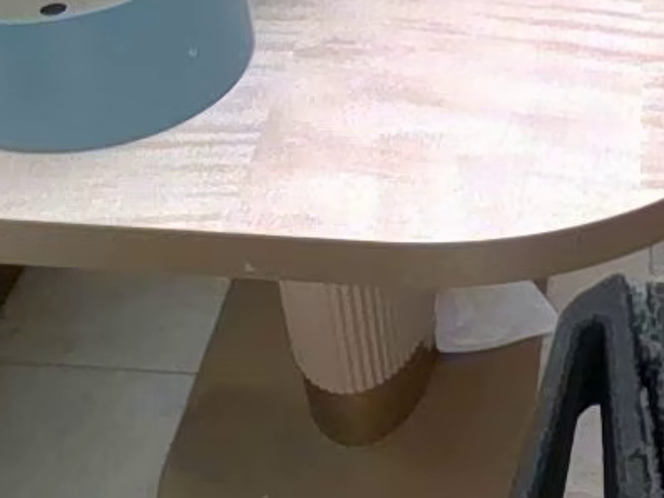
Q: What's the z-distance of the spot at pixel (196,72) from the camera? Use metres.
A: It's about 0.395 metres away.
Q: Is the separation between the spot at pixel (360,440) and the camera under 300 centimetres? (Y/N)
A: Y
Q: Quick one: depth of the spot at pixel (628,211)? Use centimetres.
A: It's roughly 34.0 centimetres from the lens.
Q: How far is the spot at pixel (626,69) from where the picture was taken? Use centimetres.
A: Roughly 39.7 centimetres from the viewpoint.
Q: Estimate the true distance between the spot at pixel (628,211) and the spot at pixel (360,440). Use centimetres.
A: Approximately 87.4 centimetres.
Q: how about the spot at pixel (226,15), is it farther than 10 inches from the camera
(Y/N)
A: Y
